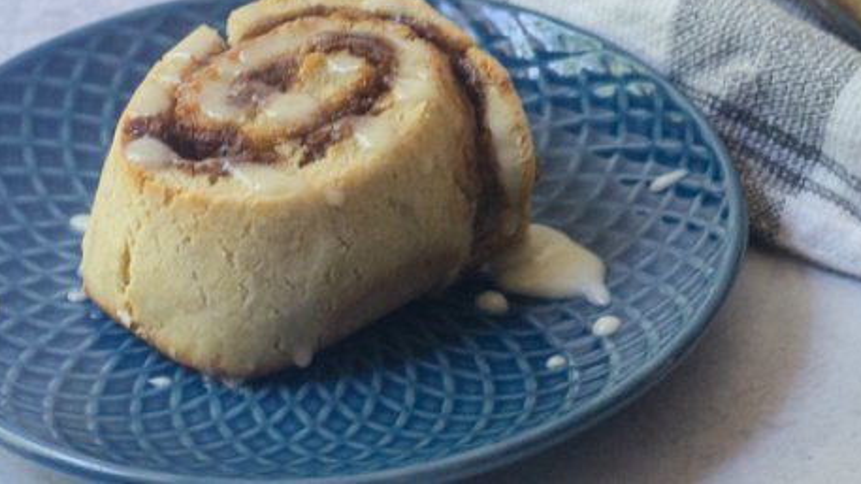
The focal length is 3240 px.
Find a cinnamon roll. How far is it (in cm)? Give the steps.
Pixel: (302, 179)
Opposite edges: (87, 289), (505, 74)
Size in the image = sqrt((505 - 87)^2 + (289 - 74)^2) = 470 px
Real size ≈ 8.3 cm
Depth = focal length * real size / size in the image = 3240 * 8.3 / 470 = 57.2 cm
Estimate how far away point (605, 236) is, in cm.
60.0
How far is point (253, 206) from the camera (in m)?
0.557
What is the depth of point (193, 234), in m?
0.560
